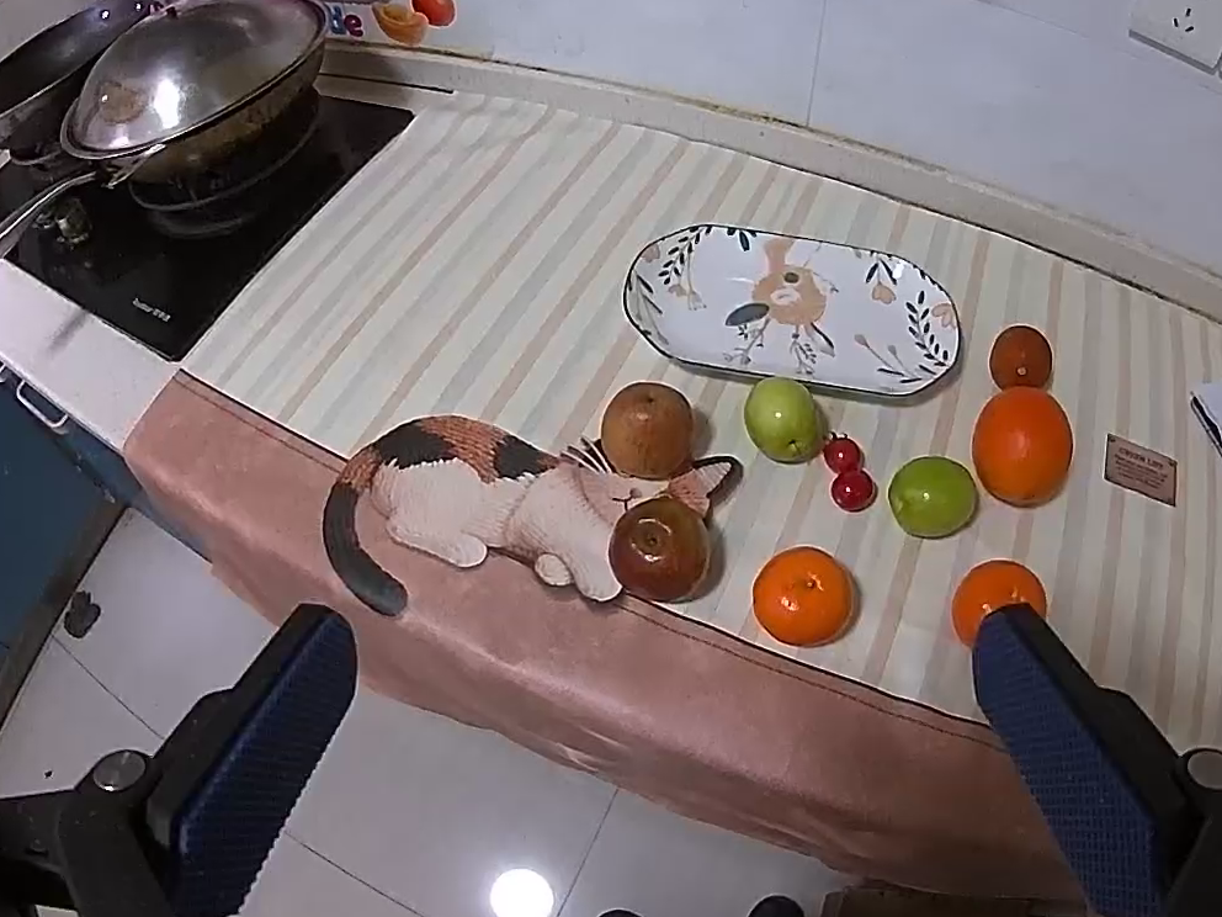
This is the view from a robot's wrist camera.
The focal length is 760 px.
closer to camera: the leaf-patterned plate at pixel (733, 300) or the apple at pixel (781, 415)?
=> The apple is nearer.
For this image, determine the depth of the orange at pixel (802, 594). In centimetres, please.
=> It's roughly 44.0 centimetres from the lens.
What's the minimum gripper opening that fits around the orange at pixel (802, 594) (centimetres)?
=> I'd say 6.2 centimetres.
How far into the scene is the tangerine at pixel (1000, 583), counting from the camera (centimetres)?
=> It's 43.9 centimetres away.
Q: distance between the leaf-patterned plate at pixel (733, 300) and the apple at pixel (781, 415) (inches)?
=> I'd say 5.9 inches.
